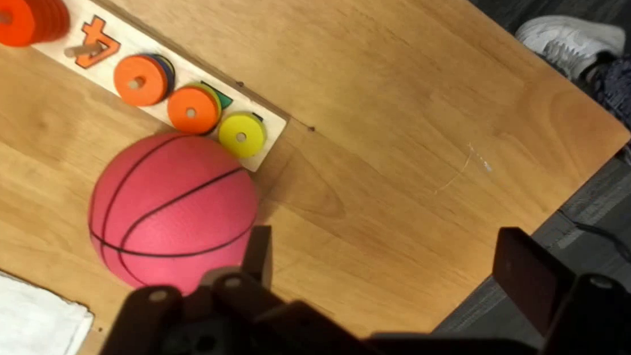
Measured from the camera, point (x=589, y=223) is 145.3 cm away.
The real-world distance between point (x=507, y=0) and the pink basketball at (x=170, y=209) is approximately 114.4 cm.
Measured from the camera, the pink basketball at (x=170, y=209) is 25.8 cm away.
The distance of point (x=464, y=0) from point (x=33, y=305) is about 48.4 cm.
The depth of point (x=339, y=221) is 39.2 cm.
The depth of point (x=464, y=0) is 31.5 cm.
Checking point (x=33, y=305) against point (x=178, y=155), the one with less depth is point (x=178, y=155).
